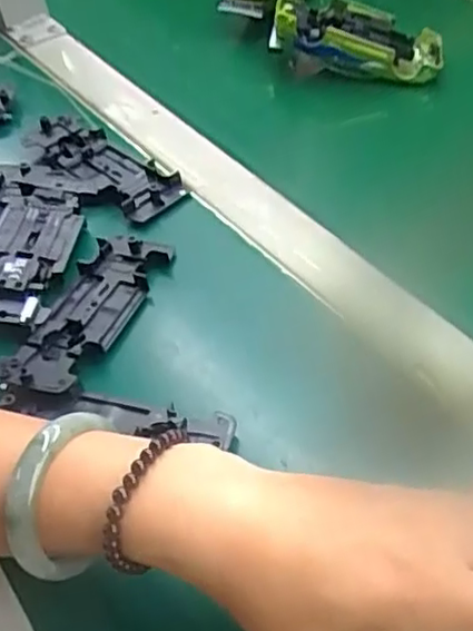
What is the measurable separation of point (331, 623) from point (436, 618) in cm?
3.3

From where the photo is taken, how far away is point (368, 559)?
208 millimetres

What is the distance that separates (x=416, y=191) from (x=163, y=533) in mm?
528

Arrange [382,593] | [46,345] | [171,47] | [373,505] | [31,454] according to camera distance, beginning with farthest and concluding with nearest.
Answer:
[171,47] > [46,345] > [31,454] > [373,505] > [382,593]

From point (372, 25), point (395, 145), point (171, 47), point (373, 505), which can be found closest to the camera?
point (373, 505)

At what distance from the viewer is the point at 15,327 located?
39.2cm

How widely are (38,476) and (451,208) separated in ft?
1.818

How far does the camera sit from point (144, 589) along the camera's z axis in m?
0.289

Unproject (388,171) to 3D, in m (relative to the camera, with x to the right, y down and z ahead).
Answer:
(0.145, -0.133, 0.658)

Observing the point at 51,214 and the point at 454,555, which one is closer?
the point at 454,555

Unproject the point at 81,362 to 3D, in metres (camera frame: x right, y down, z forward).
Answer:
(-0.080, 0.026, 0.371)

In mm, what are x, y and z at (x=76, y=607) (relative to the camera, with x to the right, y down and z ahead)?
(-68, 123, 283)

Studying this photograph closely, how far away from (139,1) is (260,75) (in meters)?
0.584

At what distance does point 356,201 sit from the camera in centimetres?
69.9

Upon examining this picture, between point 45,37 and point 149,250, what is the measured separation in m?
0.293

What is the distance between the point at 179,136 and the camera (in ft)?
1.700

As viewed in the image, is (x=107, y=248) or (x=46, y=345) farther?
(x=107, y=248)

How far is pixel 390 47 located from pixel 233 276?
0.229m

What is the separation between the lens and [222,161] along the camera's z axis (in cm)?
49.3

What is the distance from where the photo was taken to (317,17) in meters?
0.557

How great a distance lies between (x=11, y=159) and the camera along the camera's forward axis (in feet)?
1.670

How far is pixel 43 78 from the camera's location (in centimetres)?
57.5

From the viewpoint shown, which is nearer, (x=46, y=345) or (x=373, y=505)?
(x=373, y=505)
